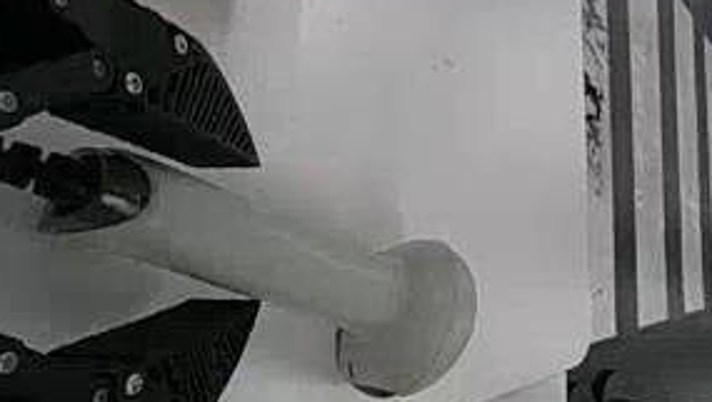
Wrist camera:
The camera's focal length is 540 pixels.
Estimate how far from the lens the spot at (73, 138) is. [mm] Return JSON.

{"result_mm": 202}

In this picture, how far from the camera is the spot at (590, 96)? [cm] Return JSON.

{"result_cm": 240.0}

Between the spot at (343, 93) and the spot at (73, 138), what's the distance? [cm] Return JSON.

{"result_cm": 12.5}

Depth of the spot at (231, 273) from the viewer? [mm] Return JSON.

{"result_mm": 195}

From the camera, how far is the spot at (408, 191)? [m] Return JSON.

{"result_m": 0.309}

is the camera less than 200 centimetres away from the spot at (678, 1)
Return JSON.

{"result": false}

